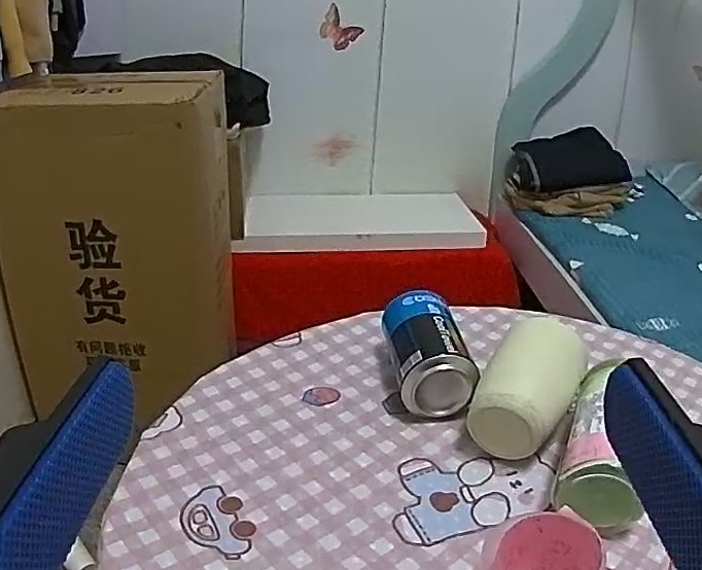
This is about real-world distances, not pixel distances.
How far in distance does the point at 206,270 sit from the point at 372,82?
85.0 cm

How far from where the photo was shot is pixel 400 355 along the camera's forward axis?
519mm

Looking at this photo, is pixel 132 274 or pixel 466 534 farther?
pixel 132 274

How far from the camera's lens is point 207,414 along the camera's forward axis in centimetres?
51.5

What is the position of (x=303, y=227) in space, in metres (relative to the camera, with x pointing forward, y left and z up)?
(1.646, 0.125, 0.148)

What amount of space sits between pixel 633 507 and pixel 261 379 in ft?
1.088

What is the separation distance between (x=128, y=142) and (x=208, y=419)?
0.678m

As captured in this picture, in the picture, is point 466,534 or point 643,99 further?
point 643,99

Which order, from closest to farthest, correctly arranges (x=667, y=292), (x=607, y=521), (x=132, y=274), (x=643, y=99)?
1. (x=607, y=521)
2. (x=132, y=274)
3. (x=667, y=292)
4. (x=643, y=99)

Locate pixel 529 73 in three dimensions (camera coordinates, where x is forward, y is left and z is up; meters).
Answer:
(1.761, -0.536, 0.622)

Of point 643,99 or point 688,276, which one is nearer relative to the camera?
point 688,276

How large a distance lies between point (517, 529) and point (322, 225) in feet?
4.516

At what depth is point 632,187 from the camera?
185.2cm

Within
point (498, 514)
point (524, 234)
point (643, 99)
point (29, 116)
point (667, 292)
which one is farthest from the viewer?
point (643, 99)

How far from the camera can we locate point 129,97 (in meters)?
1.029

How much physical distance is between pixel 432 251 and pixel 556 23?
0.795 m

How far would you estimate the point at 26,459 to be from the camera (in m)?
0.085

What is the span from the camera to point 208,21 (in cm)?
160.3

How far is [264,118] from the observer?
162.8cm

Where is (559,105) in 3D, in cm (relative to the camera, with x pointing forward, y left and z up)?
(180.6, -64.0, 53.8)

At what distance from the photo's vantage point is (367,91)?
174.7cm

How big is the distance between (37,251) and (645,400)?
1215 millimetres

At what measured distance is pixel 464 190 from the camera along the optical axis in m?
1.920
